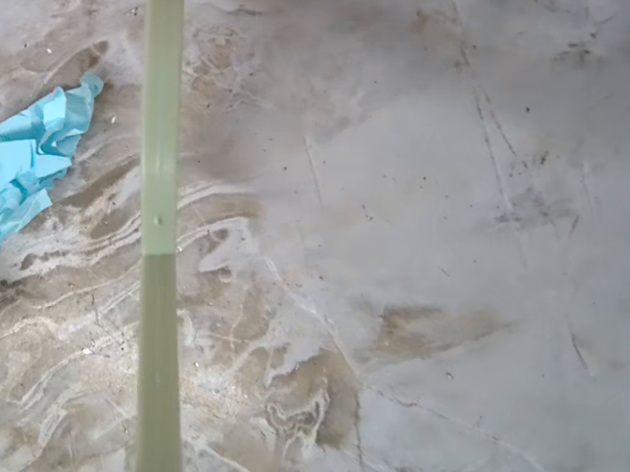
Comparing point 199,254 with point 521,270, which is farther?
point 521,270

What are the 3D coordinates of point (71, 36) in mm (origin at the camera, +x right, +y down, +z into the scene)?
(-105, -82, 221)

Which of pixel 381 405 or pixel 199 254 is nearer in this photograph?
pixel 199 254

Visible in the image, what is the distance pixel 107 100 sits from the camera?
0.23 metres

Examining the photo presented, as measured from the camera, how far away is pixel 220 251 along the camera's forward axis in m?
0.25

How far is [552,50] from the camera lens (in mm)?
257

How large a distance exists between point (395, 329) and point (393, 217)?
4.8 centimetres

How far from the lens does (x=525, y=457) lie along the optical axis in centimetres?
29.4

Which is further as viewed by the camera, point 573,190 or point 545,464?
point 545,464

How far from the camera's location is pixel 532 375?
0.29 m

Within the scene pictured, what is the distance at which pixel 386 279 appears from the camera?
10.50 inches

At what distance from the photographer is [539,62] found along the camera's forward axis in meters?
0.26

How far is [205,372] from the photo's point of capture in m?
0.26

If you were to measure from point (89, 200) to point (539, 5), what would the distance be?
0.661 ft

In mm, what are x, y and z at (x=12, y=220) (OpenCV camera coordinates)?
(-134, -6, 225)

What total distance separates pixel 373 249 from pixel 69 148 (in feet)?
0.46

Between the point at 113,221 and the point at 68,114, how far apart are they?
0.05 metres

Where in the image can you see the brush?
[164, 90]
